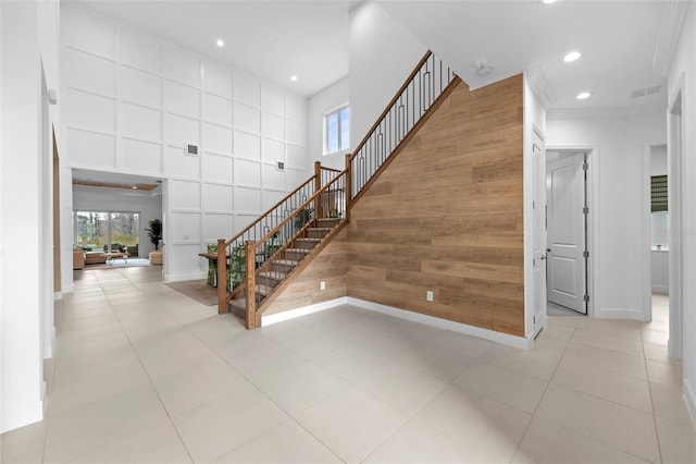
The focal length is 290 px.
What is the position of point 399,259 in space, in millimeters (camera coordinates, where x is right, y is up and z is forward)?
(743, -399, 4188)

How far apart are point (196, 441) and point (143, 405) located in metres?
0.68

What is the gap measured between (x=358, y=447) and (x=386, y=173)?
343 centimetres

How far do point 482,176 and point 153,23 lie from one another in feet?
27.3

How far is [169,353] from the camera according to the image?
2.99 metres

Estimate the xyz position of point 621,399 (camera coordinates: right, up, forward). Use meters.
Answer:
(2.04, -1.25, 2.18)

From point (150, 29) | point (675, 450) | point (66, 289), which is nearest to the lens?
point (675, 450)

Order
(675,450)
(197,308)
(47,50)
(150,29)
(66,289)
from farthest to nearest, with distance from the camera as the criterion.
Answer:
1. (150,29)
2. (66,289)
3. (197,308)
4. (47,50)
5. (675,450)

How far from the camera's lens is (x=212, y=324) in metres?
3.92

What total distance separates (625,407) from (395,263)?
2647 mm

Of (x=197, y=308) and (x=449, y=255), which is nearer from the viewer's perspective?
(x=449, y=255)

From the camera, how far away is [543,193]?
3.63 meters

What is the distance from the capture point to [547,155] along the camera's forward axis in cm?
487

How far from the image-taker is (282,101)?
9.77 meters

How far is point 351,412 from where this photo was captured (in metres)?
2.01

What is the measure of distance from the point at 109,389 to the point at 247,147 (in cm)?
770

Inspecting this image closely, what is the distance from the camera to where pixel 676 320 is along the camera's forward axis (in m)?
2.89

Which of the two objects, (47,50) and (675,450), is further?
(47,50)

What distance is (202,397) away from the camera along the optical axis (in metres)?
2.20

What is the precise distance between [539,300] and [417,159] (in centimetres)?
234

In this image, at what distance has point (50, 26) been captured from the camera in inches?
130

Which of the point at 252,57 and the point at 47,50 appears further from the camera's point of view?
the point at 252,57

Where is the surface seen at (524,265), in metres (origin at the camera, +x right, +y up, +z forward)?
(1.84, -0.34, 3.03)
